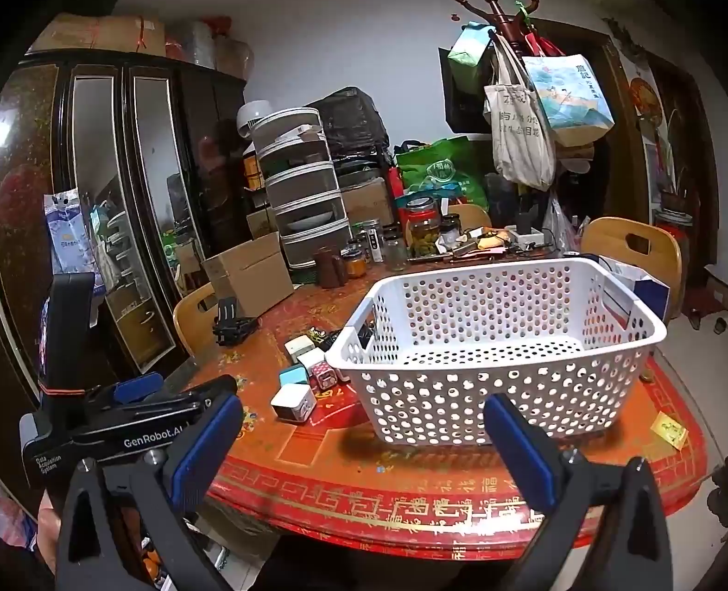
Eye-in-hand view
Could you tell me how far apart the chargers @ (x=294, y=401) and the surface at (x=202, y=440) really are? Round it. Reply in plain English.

The 3D distance between the chargers @ (x=294, y=401) and the surface at (x=202, y=440) comes to 28 cm.

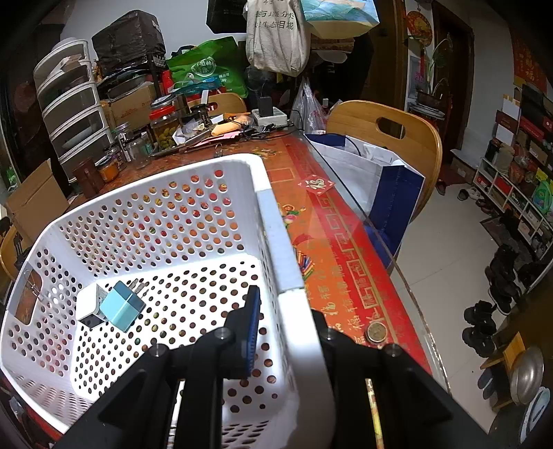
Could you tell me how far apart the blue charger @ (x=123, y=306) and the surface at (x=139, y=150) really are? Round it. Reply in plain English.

The 3D distance between the blue charger @ (x=123, y=306) and the surface at (x=139, y=150) comes to 53 cm.

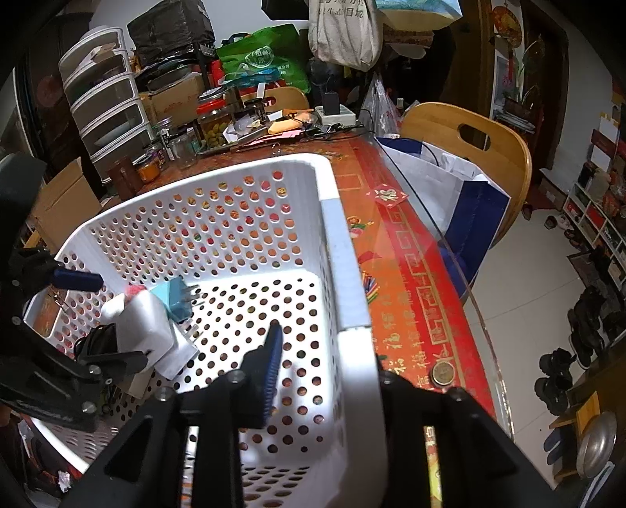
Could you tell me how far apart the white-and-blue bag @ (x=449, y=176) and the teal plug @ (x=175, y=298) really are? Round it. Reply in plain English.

The 3D distance between the white-and-blue bag @ (x=449, y=176) and the teal plug @ (x=175, y=298) comes to 48 cm.

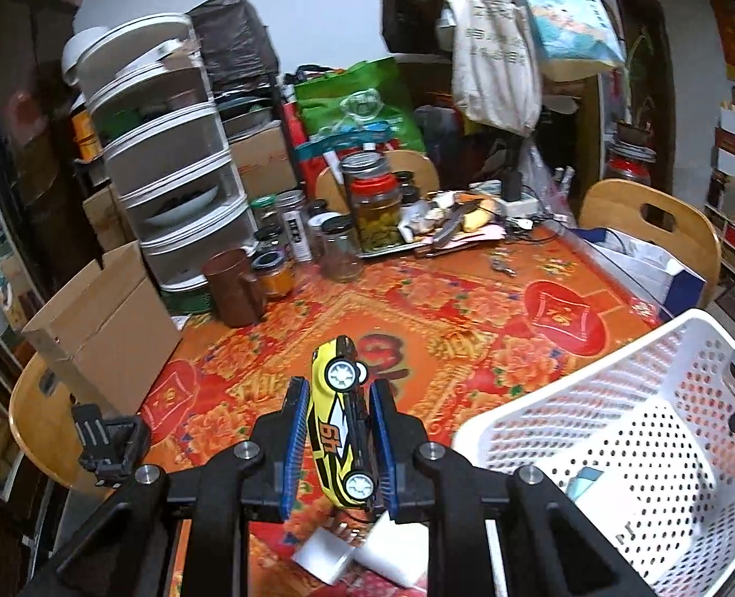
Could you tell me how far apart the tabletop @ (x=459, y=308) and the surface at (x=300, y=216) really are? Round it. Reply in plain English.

The 3D distance between the tabletop @ (x=459, y=308) and the surface at (x=300, y=216) comes to 35 cm.

